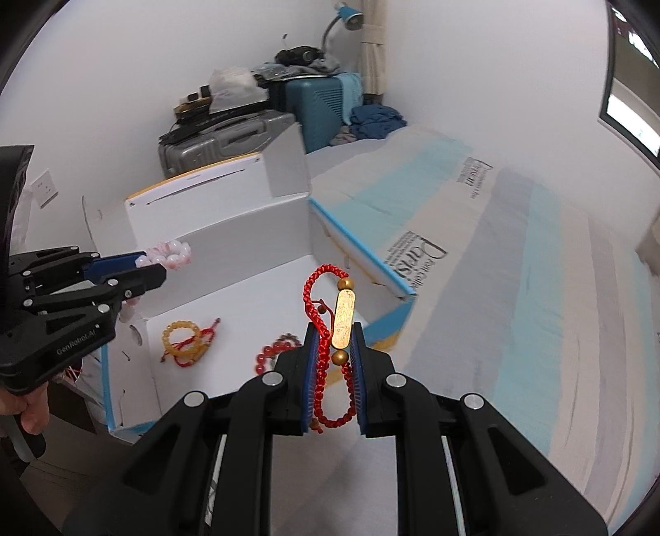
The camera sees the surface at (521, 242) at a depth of 54.6 cm.
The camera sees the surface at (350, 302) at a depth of 12.1 cm.
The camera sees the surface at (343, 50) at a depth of 85.6 cm.
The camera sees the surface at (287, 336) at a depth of 33.6 cm.
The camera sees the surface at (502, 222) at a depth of 60.0 cm.
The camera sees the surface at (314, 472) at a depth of 21.8 cm.
